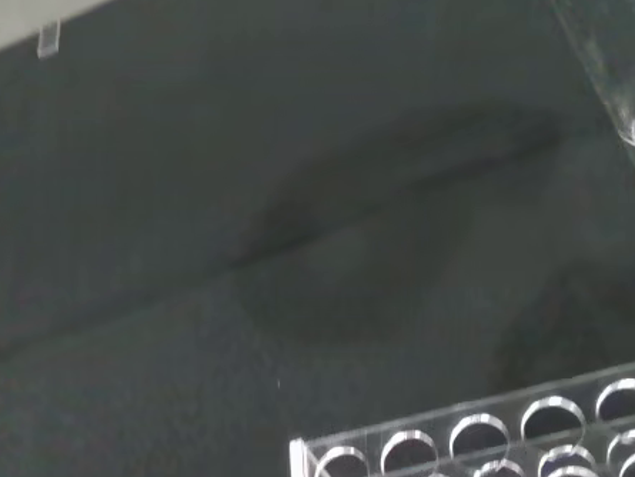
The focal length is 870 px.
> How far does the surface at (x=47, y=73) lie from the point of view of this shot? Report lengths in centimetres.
~68.9 centimetres.
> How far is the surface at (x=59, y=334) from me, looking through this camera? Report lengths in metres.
~0.498 metres.
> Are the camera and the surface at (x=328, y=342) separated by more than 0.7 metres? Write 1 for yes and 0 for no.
0
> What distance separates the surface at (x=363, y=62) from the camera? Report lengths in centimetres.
~55.9 centimetres.
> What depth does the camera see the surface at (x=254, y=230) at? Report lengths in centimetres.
~49.6 centimetres.
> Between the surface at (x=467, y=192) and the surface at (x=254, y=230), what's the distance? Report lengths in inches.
~4.8 inches.
